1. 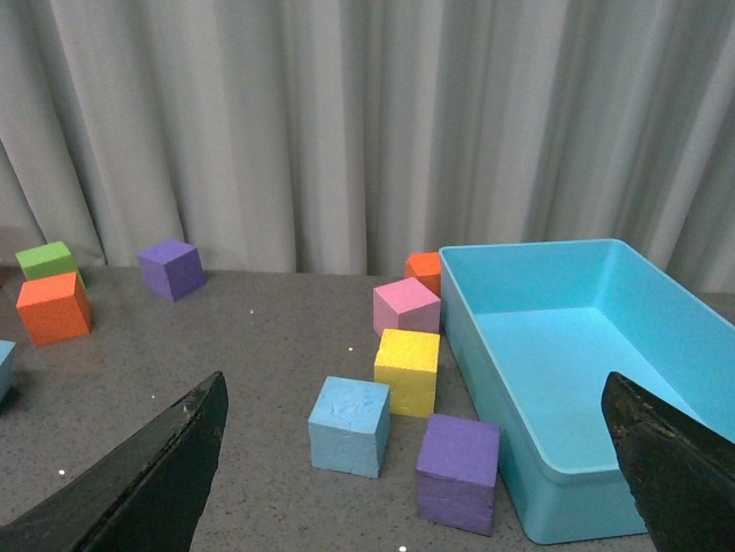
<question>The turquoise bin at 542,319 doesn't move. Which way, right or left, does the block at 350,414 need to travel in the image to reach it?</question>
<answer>Right</answer>
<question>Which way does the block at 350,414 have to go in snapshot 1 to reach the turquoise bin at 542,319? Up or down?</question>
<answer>Up</answer>
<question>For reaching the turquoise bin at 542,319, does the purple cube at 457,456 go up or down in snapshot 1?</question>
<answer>Up</answer>
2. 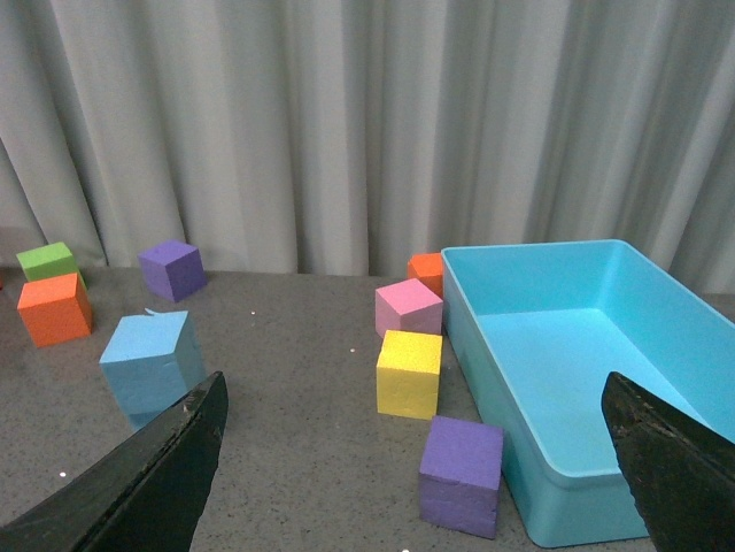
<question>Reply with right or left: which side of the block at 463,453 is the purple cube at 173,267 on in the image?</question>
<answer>Left</answer>
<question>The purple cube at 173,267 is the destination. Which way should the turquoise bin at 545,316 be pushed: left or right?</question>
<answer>Left</answer>
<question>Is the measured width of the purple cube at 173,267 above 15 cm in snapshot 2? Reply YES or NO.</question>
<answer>NO</answer>
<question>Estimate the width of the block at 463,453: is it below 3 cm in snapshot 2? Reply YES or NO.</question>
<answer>NO</answer>
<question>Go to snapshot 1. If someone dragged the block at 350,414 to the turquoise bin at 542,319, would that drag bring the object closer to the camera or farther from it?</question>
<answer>Farther</answer>
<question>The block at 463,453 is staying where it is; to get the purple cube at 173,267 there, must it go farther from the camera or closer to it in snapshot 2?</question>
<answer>Closer</answer>
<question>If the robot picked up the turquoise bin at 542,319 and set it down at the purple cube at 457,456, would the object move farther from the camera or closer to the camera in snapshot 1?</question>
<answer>Closer</answer>
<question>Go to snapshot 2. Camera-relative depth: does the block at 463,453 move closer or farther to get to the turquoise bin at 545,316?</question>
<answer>Farther</answer>
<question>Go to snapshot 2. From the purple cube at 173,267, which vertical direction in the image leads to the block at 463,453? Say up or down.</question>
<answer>Down</answer>
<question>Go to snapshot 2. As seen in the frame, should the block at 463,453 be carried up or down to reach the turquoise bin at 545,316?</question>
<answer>Up</answer>
